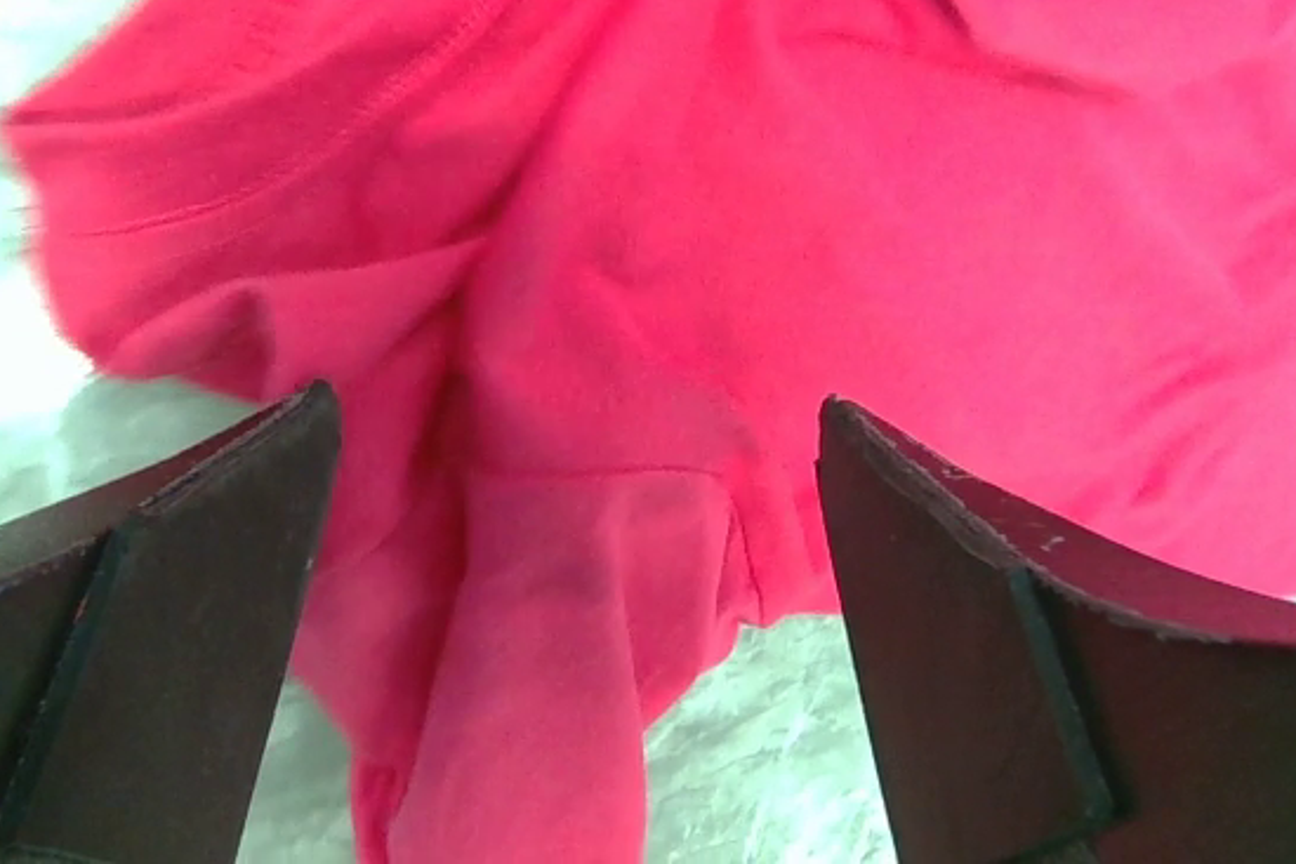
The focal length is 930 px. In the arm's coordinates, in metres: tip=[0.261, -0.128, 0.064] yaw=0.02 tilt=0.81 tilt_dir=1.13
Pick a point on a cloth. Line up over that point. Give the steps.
Cloth: at (748, 76)
Going straight down, the gripper lands at: (524, 377)
Offset right in the picture ≈ 0.054 m
Offset up in the picture ≈ 0.058 m
Picture right, in the arm's axes = (cos(yaw), sin(yaw)) = (cos(0.02), sin(0.02)) = (1.000, 0.020)
Picture up, in the arm's axes = (-sin(yaw), cos(yaw)) = (-0.020, 1.000)
Move = offset right * picture right + offset up * picture up = 0.054 * (1.000, 0.020) + 0.058 * (-0.020, 1.000) = (0.053, 0.059) m
New position = tip + move = (0.261, -0.128) + (0.053, 0.059) = (0.314, -0.069) m
Distance to move = sqrt(0.053^2 + 0.059^2) = 0.079 m
Already lined up (within 0.02 m)? 0.079 >= 0.02, so no
